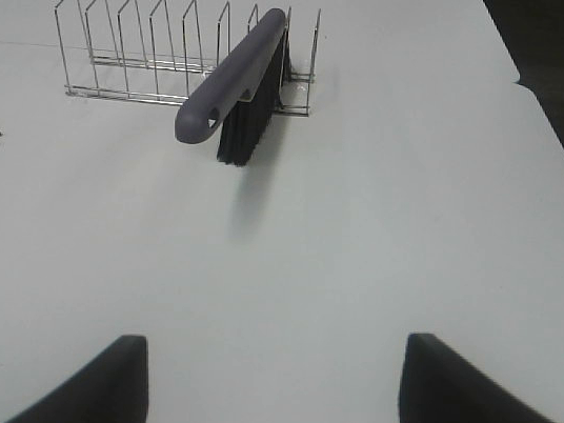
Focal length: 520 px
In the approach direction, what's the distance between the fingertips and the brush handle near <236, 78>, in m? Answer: 0.380
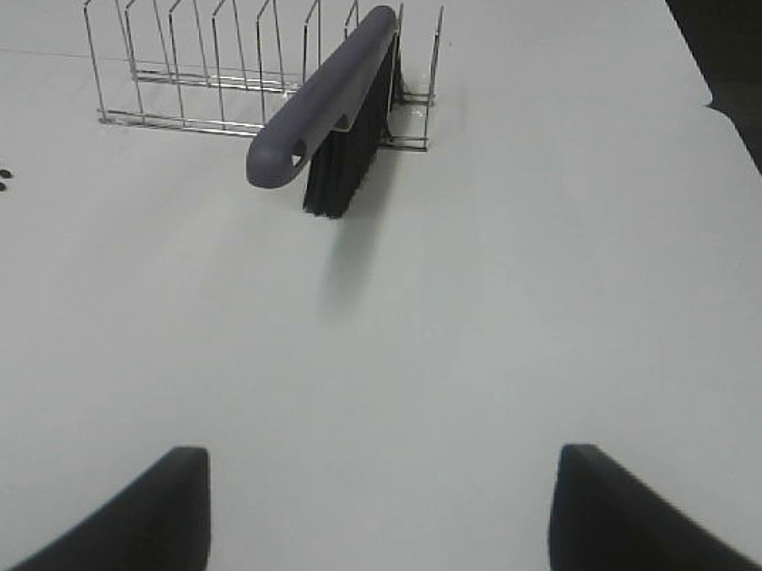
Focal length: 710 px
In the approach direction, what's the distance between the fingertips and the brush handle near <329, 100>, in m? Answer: 0.379
